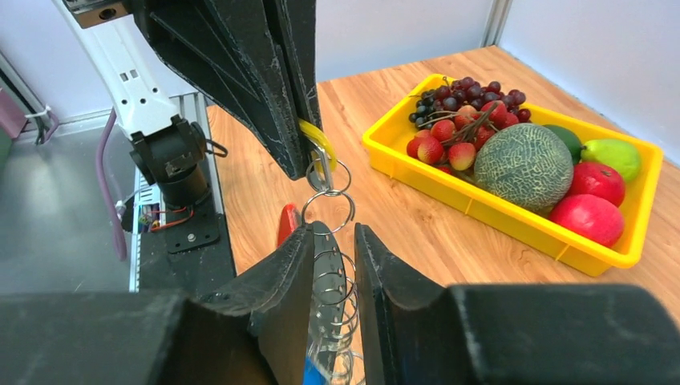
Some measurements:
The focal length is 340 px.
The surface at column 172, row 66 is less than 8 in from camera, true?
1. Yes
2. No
1
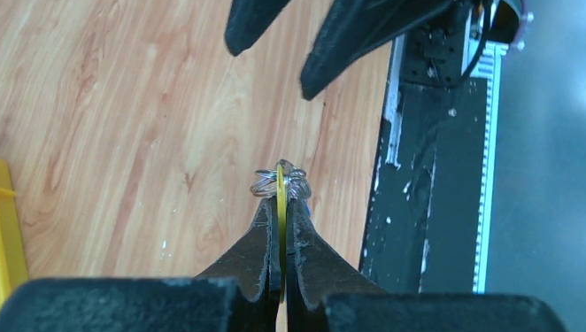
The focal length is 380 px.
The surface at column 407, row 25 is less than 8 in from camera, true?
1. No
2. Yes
2
